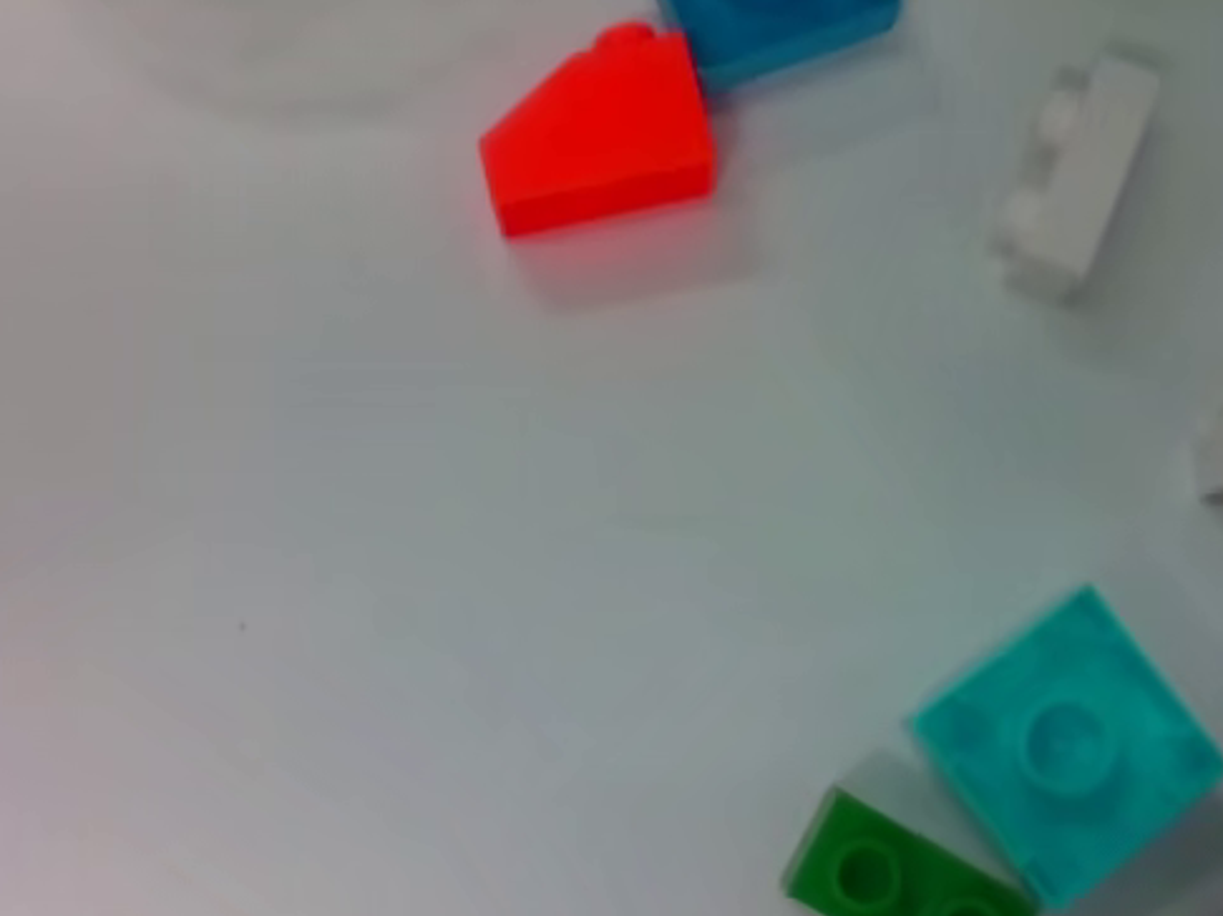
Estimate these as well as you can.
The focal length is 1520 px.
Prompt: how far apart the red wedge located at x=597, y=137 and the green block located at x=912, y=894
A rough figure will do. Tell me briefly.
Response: Approximately 5 inches.

